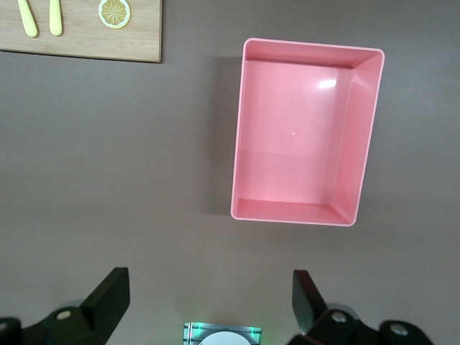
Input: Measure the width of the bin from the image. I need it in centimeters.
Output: 25
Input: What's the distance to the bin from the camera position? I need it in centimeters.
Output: 50
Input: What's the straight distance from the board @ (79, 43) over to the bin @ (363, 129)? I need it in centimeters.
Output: 56
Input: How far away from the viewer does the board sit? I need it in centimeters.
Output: 53
